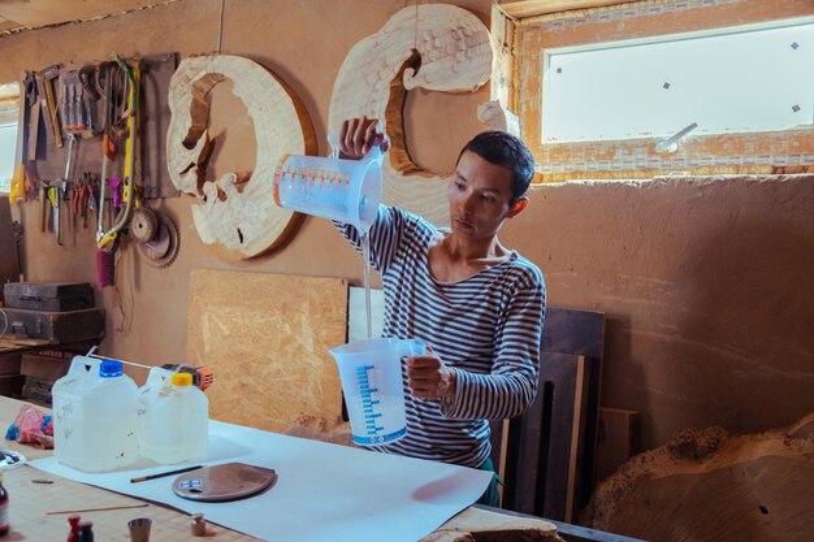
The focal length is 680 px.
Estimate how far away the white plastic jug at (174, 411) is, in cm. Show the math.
Opposite edges: (169, 370), (169, 465)
Real span across the line of sight ≈ 19.9 cm
Apparent span = 465 − 370 = 95 px
Depth = focal length × real span ÷ apparent span = 680 × 19.9 ÷ 95 = 142.4 cm
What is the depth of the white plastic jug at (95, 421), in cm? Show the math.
Opposite edges: (92, 357), (92, 472)
Real span across the line of sight ≈ 23.3 cm
Apparent span = 472 − 357 = 115 px
Depth = focal length × real span ÷ apparent span = 680 × 23.3 ÷ 115 = 137.8 cm
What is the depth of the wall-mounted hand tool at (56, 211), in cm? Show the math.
Opposite edges: (55, 185), (57, 244)
Real span across the line of sight ≈ 33.4 cm
Apparent span = √((57 − 55)² + (244 − 185)²) = 59 px
Depth = focal length × real span ÷ apparent span = 680 × 33.4 ÷ 59 = 384.9 cm
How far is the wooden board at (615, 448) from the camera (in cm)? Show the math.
Opposite edges: (605, 406), (599, 481)
Real span across the line of sight ≈ 24.5 cm
Apparent span = √((605 − 599)² + (481 − 406)²) = 75 px
Depth = focal length × real span ÷ apparent span = 680 × 24.5 ÷ 75 = 222.1 cm
